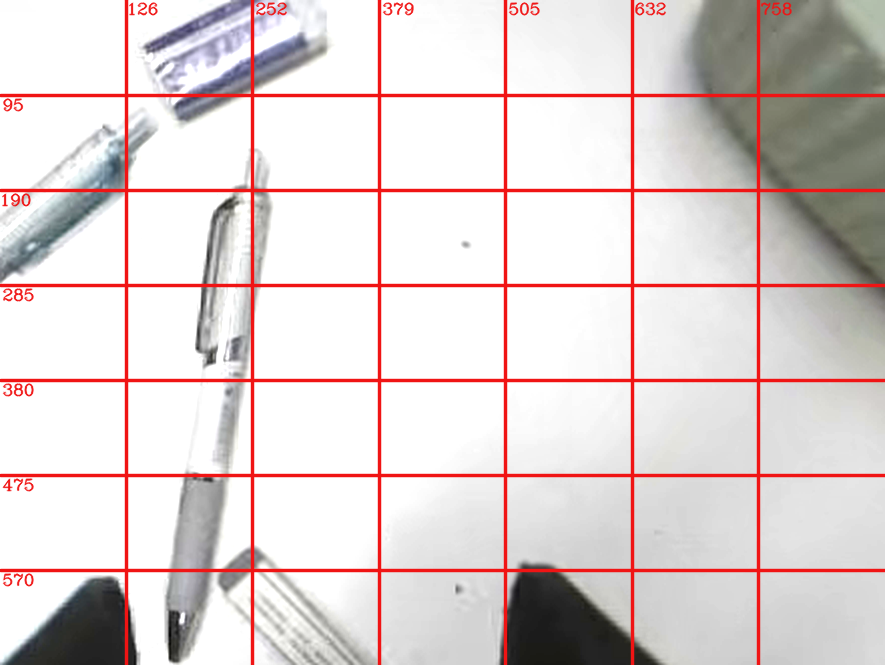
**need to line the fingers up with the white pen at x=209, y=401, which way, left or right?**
left

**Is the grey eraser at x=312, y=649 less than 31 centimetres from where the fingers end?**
Yes

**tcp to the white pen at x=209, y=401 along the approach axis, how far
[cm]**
15.4

